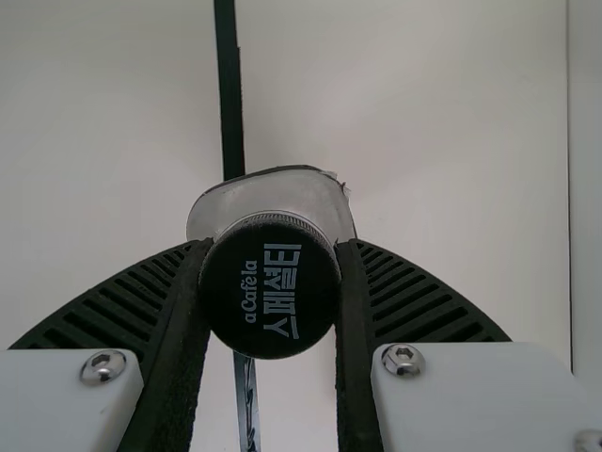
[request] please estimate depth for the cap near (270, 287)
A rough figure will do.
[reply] 10 cm.
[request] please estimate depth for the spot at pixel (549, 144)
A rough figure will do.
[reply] 34 cm.
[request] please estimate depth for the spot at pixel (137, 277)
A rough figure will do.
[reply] 10 cm.
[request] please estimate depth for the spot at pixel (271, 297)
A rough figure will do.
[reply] 10 cm.
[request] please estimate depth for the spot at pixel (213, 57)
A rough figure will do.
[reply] 32 cm.
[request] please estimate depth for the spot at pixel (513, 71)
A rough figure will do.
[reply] 34 cm.
